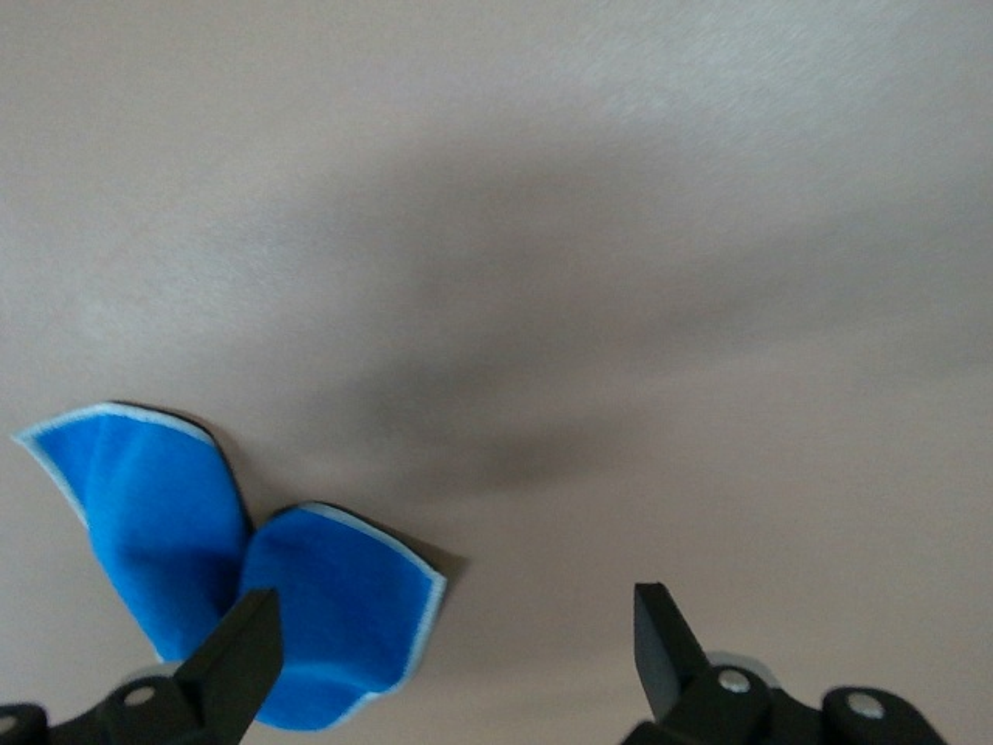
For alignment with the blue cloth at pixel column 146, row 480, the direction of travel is left.
